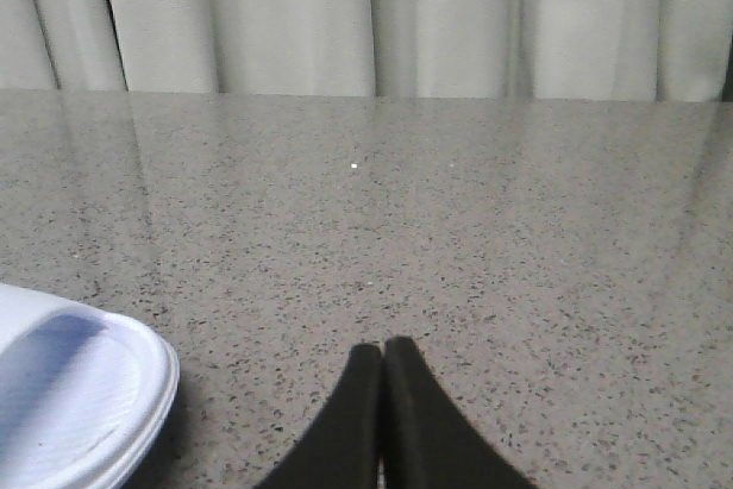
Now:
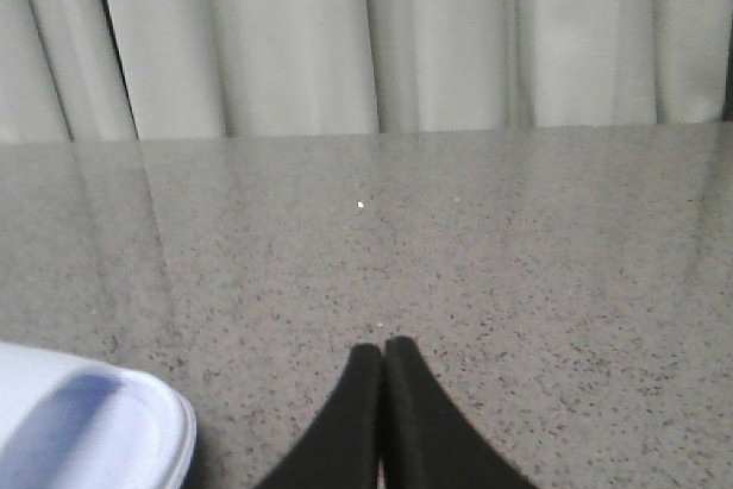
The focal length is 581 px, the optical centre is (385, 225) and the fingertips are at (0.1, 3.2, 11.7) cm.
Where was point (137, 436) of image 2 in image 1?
[118, 378]
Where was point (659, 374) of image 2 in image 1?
[648, 343]
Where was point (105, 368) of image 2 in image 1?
[86, 310]
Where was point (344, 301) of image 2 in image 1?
[334, 258]
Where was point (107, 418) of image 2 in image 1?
[88, 358]
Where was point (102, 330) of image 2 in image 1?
[84, 274]
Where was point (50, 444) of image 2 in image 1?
[27, 381]
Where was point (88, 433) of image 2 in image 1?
[67, 373]
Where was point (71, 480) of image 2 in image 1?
[49, 417]
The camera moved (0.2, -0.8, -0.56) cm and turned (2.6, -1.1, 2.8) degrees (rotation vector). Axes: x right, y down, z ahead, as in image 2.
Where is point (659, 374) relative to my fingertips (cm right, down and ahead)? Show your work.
In image 1: (648, 343)
Lens distortion: small
Without the rotation = (648, 343) rotated by (-2.6, 1.1, -2.8) degrees = (670, 358)
Parallax in y = 358 - 374 = -16 px
Pixels from centre = 358 - 225 = 133 px
Depth = (focal length * move down - pixels from centre * move ahead) / parallax = (581 * (-0.8) - 133 * (-0.56)) / (-16) = (-464.8 - (-74.48)) / (-16) = -390.32 / (-16) = 24.4 cm
Right of the camera = (x - centre x) * depth / focal length = (659 - 385) * 24.4 / 581 = 11.5 cm
Down from the camera = (y - centre y) * depth / focal length = (374 - 225) * 24.4 / 581 = 6.3 cm
Offset = (right, down, depth) - fingertips = (11.5, 6.3, 24.4) - (0.1, 3.2, 11.7) = (11.4, 3.1, 12.7) cm
Between the fingers? no
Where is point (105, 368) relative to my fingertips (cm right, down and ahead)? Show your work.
In image 1: (86, 310)
Lens distortion: small, but there's too little parallax to triangulate reliably
Depth by eye: about 22.8 cm
Right of the camera = (x - centre x) * depth / focal length = (105 - 385) * 22.8 / 581 = -11.0 cm
Down from the camera = (y - centre y) * depth / focal length = (368 - 225) * 22.8 / 581 = 5.6 cm
Offset = (right, down, depth) - fingertips = (-11.0, 5.6, 22.8) - (0.1, 3.2, 11.7) = (-11.1, 2.4, 11.1) cm
Between the fingers? no
